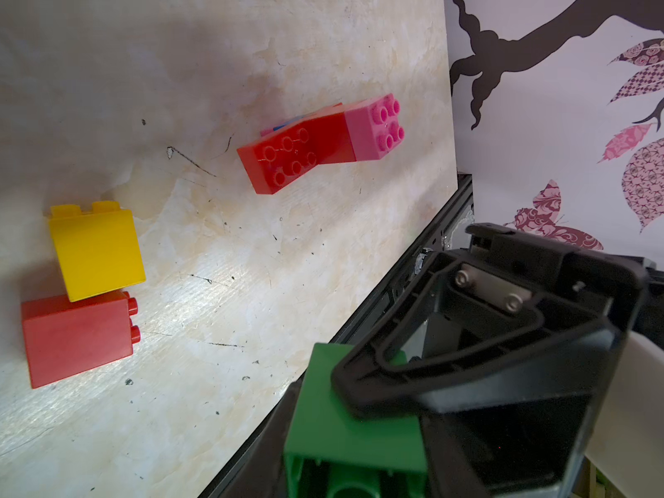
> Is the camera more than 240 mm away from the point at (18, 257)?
no
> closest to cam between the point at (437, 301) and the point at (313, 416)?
the point at (313, 416)
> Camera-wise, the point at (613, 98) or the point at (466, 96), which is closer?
the point at (613, 98)
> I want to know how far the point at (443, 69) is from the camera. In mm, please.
491 mm
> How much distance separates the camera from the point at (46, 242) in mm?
158 mm
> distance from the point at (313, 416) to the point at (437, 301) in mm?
69 mm
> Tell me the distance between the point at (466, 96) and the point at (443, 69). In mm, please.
133 mm
